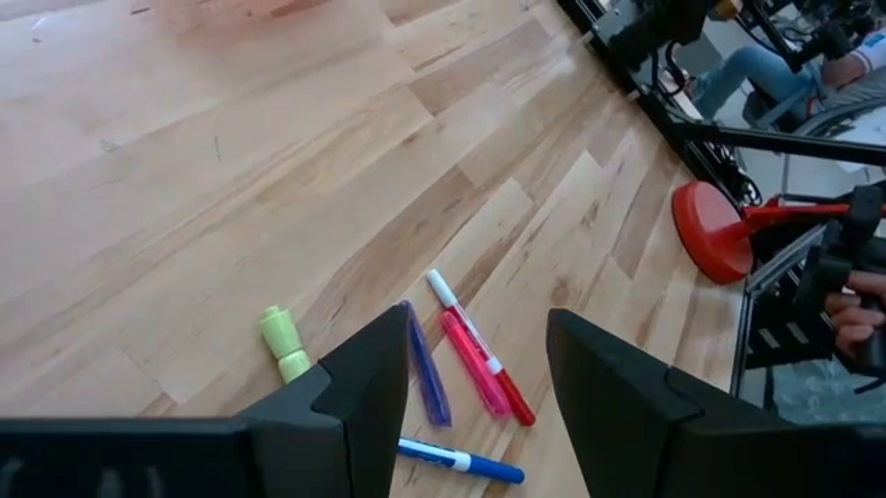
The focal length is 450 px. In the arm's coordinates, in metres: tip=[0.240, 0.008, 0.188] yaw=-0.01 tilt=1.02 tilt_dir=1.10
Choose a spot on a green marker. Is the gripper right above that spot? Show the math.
Green marker: pixel (278, 327)
Going straight down, the gripper lands at: (265, 429)
Gap right in the image ≈ -0.008 m (measured parallel to the ground, though from here the point appears right of the landing spot)
Gap up in the image ≈ 0.052 m
Image right, in the arm's axes = (cos(yaw), sin(yaw)) = (cos(-0.01), sin(-0.01)) = (1.000, -0.010)
Image up, in the arm's axes = (-sin(yaw), cos(yaw)) = (0.010, 1.000)
Move = gap right · image right + gap up · image up = -0.008 · (1.000, -0.010) + 0.052 · (0.010, 1.000) = (-0.007, 0.052) m
Target = tip + move = (0.240, 0.008) + (-0.007, 0.052) = (0.233, 0.060) m
Distance to move = √((-0.007)² + 0.052²) = 0.052 m
Lined up (within 0.02 m)? 0.052 ≥ 0.02, so no
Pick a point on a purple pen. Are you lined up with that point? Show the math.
Purple pen: pixel (429, 378)
Going straight down, the gripper lands at: (265, 429)
Gap right in the image ≈ 0.098 m
Gap up in the image ≈ 0.040 m
Image right, in the arm's axes = (cos(yaw), sin(yaw)) = (cos(-0.01), sin(-0.01)) = (1.000, -0.010)
Image up, in the arm's axes = (-sin(yaw), cos(yaw)) = (0.010, 1.000)
Move = gap right · image right + gap up · image up = 0.098 · (1.000, -0.010) + 0.040 · (0.010, 1.000) = (0.098, 0.039) m
Target = tip + move = (0.240, 0.008) + (0.098, 0.039) = (0.338, 0.047) m
Distance to move = √(0.098² + 0.039²) = 0.105 m
Lined up (within 0.02 m)? 0.105 ≥ 0.02, so no
